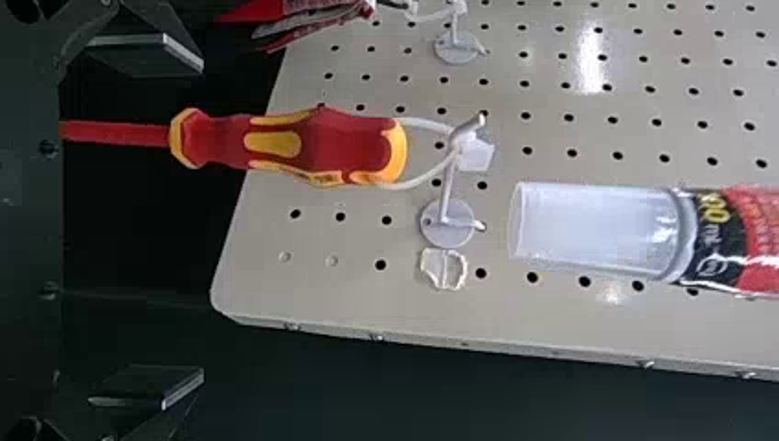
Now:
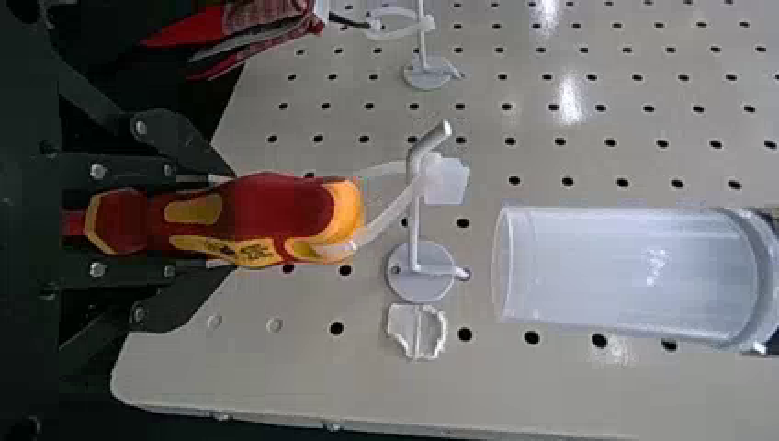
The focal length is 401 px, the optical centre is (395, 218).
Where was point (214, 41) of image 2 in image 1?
[274, 19]
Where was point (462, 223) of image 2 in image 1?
[481, 185]
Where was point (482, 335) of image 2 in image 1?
[493, 274]
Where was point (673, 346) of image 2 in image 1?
[641, 287]
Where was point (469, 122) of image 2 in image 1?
[491, 97]
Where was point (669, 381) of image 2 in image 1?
[634, 312]
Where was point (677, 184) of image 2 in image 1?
[663, 159]
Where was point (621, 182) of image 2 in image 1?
[617, 155]
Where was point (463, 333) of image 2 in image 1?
[480, 272]
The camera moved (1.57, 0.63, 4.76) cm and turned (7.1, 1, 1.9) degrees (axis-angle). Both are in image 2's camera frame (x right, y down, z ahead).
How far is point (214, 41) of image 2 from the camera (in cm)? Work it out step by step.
In image 1: (274, 19)
Lens distortion: small
Without the rotation = (274, 19) rotated by (-7.1, -1, -1.9) degrees = (267, 81)
Shift in x = 267 − 214 = 53 px
Pixels from centre = 267 − 395 = -128 px
Depth = (focal length × move right − pixels from centre × move ahead) ÷ shift = (401 × 1.57 − (-128) × 4.76) ÷ 53 = (629.57 − (-609.28)) ÷ 53 = 1238.85 ÷ 53 = 23.4 cm
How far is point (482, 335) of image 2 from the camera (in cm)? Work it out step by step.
In image 1: (493, 274)
Lens distortion: small
Without the rotation = (493, 274) rotated by (-7.1, -1, -1.9) degrees = (491, 322)
Shift in y = 322 − 335 = -13 px
Pixels from centre = 322 − 218 = 104 px
Depth = (focal length × move down − pixels from centre × move ahead) ÷ shift = (401 × 0.63 − 104 × 4.76) ÷ (-13) = (252.63 − 495.04) ÷ (-13) = -242.41 ÷ (-13) = 18.6 cm
